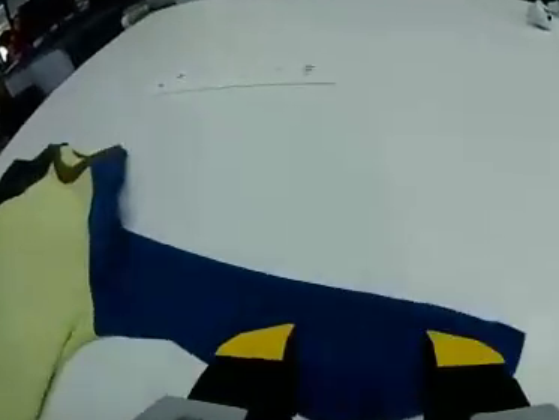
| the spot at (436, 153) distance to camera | 24.1 cm |
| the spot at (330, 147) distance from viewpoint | 27.0 cm |
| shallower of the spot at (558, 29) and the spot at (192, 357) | the spot at (192, 357) |
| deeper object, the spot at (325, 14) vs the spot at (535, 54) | the spot at (325, 14) |
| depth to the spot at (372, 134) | 27.1 cm |
